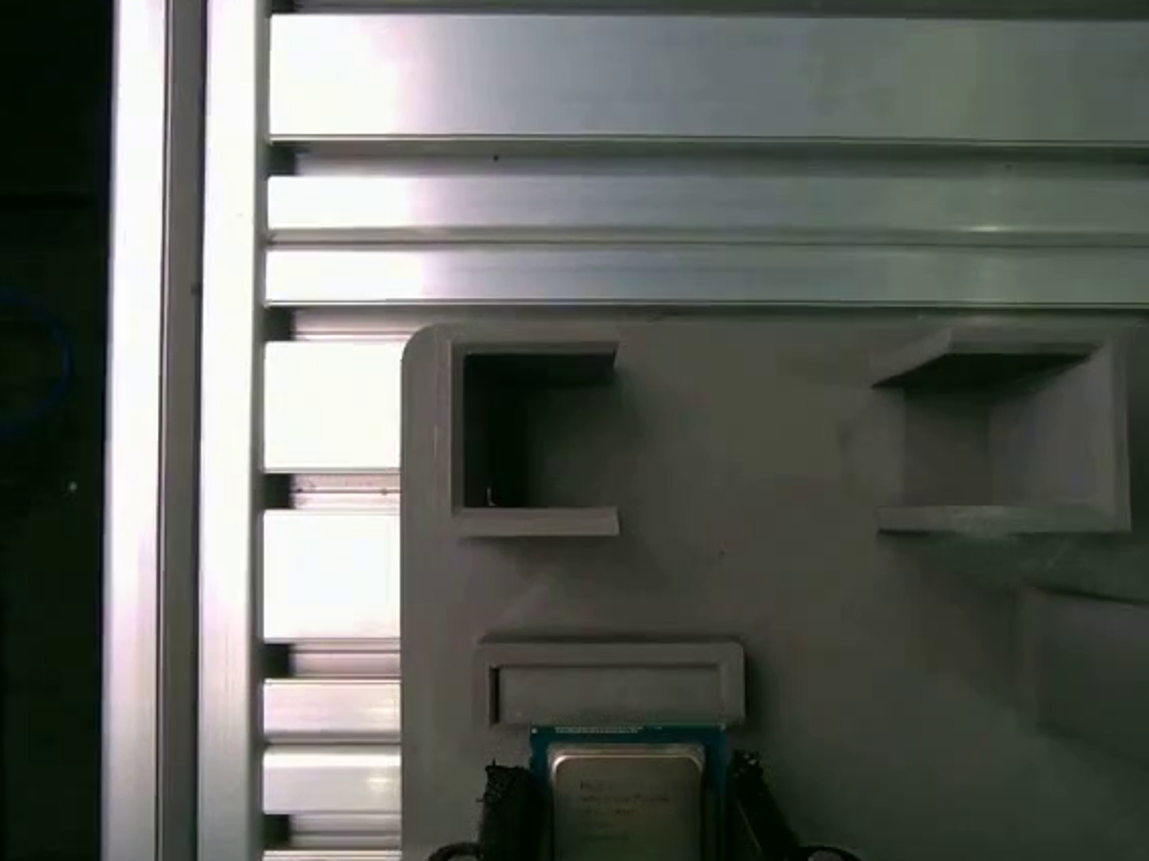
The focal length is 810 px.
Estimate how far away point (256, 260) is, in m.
0.191
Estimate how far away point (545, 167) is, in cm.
19.4
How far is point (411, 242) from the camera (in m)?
0.192
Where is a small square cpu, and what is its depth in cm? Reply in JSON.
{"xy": [632, 792], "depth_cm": 14.6}
